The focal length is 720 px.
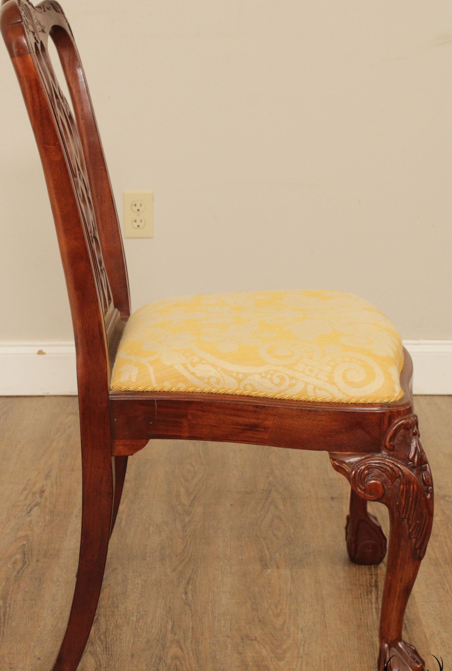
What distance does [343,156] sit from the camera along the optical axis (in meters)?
1.77

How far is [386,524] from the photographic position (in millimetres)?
1272

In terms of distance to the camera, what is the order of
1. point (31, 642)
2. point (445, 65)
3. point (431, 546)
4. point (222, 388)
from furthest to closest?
1. point (445, 65)
2. point (431, 546)
3. point (31, 642)
4. point (222, 388)

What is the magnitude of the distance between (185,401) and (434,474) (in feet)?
2.63

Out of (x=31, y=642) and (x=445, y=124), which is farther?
(x=445, y=124)

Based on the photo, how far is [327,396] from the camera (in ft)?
2.73

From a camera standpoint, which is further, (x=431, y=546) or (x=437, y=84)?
(x=437, y=84)

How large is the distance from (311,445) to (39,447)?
92 centimetres

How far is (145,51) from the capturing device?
172 centimetres

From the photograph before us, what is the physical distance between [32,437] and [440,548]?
0.93 m

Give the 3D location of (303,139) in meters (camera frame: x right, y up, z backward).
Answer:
(0.19, 0.47, -1.76)

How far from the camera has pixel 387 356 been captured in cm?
88

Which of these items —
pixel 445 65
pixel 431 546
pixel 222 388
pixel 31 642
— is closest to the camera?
pixel 222 388

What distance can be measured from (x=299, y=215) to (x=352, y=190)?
14 cm

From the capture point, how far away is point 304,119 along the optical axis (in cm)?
175

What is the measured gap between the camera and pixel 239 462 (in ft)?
5.01

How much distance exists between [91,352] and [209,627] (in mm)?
460

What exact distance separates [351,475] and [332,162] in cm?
111

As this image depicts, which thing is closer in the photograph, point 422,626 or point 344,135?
point 422,626

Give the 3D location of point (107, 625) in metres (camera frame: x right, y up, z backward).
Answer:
(-0.17, -0.42, -1.04)

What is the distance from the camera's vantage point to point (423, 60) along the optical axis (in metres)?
1.72

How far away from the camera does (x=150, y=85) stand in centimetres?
173

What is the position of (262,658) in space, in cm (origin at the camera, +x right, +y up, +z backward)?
(5, -44, -97)
